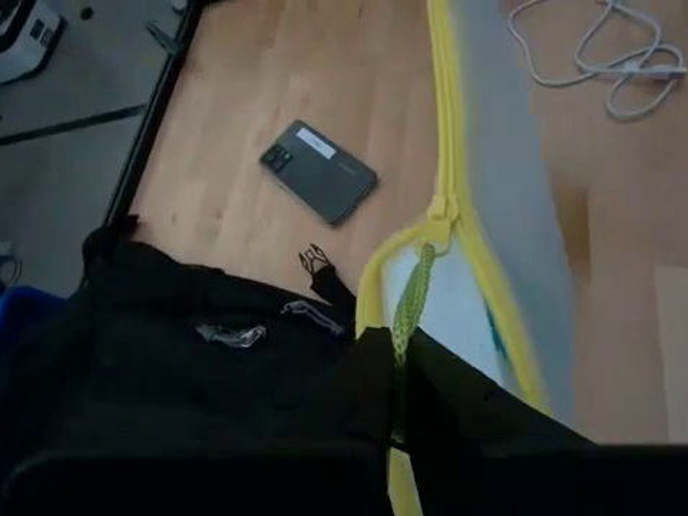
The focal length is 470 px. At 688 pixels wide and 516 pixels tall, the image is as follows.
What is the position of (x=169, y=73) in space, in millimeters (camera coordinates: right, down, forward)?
(-274, -290, 732)

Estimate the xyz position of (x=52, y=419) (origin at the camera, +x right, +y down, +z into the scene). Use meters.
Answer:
(-0.288, 0.159, 0.456)

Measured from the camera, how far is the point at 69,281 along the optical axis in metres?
2.165

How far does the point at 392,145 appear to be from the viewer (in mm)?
511

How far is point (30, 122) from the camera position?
10.033 feet

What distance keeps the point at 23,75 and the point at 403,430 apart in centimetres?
428.9

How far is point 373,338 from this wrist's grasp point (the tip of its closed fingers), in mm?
16

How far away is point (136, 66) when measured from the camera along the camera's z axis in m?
2.808

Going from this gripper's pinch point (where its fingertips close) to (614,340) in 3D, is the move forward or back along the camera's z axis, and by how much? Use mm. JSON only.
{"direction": "forward", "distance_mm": 238}

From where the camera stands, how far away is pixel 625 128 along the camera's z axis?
0.412m

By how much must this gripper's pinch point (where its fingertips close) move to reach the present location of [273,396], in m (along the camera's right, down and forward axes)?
(-0.072, 0.099, 0.291)

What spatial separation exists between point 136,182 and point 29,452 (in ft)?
1.208

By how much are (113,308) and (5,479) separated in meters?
0.181

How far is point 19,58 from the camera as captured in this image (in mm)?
3276

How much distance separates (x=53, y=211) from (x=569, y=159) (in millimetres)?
2710

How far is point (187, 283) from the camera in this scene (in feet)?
1.590

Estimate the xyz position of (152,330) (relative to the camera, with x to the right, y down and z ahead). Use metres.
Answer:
(-0.189, 0.072, 0.458)

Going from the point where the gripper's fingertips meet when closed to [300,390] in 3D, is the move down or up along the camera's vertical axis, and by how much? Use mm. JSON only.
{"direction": "down", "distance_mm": 92}

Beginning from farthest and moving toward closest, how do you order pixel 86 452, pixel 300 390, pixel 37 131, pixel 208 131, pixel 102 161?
pixel 37 131 → pixel 102 161 → pixel 208 131 → pixel 300 390 → pixel 86 452

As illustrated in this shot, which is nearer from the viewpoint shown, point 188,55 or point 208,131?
point 208,131

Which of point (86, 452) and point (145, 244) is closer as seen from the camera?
point (86, 452)

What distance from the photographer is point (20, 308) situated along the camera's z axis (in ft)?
4.356

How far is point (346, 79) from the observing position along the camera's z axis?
58.5 centimetres

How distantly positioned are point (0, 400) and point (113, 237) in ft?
0.778

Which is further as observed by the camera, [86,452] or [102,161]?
[102,161]

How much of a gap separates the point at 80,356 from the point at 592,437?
473 mm

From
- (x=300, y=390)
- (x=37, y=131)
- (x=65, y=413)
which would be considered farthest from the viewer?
(x=37, y=131)
